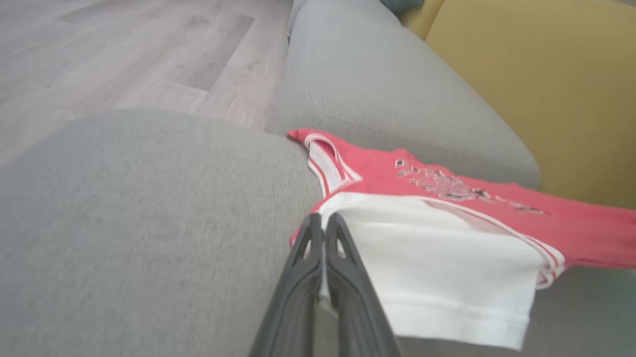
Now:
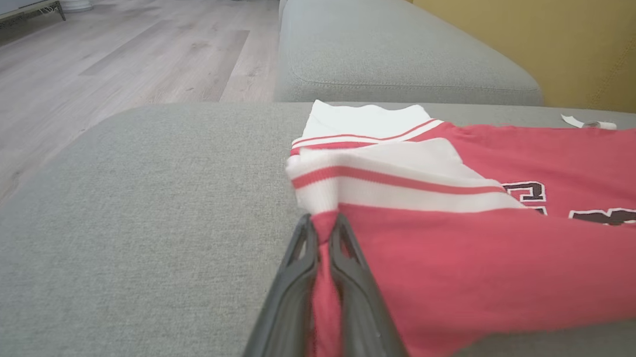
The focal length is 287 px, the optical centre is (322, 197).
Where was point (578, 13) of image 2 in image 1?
[591, 112]
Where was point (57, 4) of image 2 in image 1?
out of view
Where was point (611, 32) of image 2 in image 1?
[618, 141]
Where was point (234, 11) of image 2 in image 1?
out of view
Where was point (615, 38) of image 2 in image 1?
[620, 147]
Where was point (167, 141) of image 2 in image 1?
[173, 185]
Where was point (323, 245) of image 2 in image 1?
moved
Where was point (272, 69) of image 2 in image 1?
[272, 67]
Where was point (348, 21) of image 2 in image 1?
[371, 53]
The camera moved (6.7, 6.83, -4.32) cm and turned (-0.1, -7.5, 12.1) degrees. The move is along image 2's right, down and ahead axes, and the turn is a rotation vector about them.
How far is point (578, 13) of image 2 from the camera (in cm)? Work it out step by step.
In image 1: (591, 112)
Lens distortion: too large to triangulate
Depth by eye ≈ 54.1 cm
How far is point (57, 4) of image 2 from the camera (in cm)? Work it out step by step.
In image 1: out of view, so can't triangulate
Depth by eye ≈ 208.6 cm
